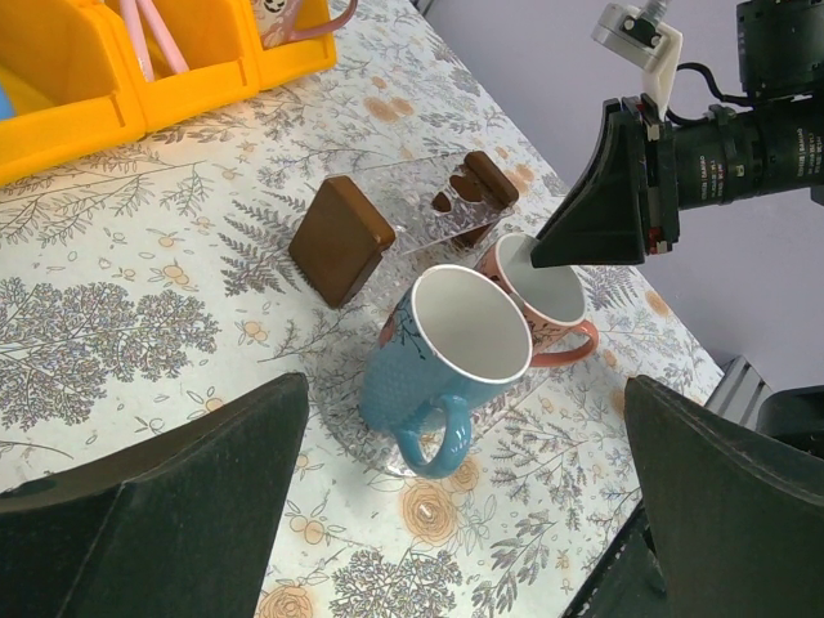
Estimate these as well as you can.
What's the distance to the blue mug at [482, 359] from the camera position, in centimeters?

35.1 cm

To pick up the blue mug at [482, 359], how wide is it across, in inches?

2.9 in

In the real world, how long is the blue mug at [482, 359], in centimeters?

11.2 cm

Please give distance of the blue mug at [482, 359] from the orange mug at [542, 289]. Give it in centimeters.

9.2 cm

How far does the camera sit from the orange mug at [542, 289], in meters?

0.415 m

